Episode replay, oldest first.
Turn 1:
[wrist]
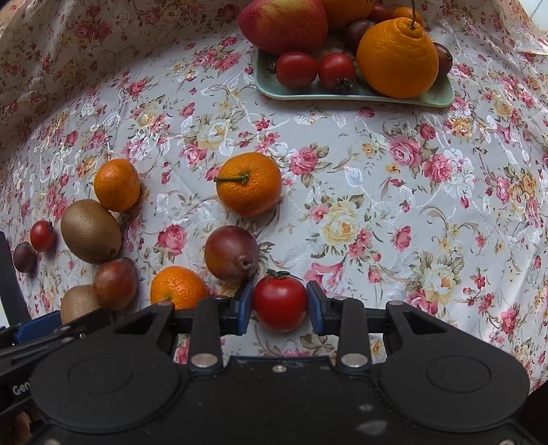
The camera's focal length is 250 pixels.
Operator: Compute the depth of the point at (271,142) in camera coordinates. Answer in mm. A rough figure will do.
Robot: 189 mm
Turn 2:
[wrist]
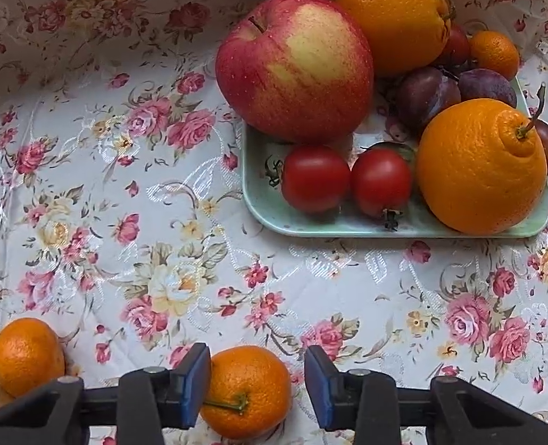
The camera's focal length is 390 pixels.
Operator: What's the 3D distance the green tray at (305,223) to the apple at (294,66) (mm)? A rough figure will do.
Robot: 79 mm
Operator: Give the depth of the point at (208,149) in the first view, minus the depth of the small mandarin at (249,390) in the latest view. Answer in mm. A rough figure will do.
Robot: 42 mm
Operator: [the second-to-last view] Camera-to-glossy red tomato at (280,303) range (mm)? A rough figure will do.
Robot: 121 mm
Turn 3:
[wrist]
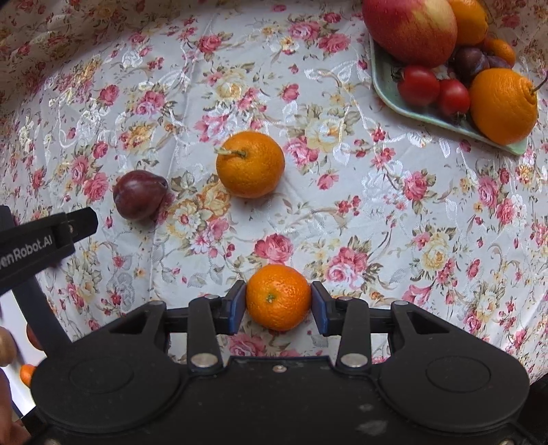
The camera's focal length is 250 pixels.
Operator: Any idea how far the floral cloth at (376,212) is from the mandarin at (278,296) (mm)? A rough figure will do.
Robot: 96 mm
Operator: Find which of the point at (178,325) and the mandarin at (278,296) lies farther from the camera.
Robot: the mandarin at (278,296)
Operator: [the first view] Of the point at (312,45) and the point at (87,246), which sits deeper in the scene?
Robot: the point at (312,45)
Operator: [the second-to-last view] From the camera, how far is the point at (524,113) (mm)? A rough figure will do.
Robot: 219 mm
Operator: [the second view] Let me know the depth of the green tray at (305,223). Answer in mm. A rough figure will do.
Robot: 199 mm
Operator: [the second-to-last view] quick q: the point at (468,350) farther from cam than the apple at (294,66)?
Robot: yes
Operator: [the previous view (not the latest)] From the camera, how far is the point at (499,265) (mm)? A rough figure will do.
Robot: 196 mm
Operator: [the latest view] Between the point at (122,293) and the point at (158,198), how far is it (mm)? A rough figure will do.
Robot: 88 mm
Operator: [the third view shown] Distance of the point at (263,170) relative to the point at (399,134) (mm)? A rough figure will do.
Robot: 112 mm
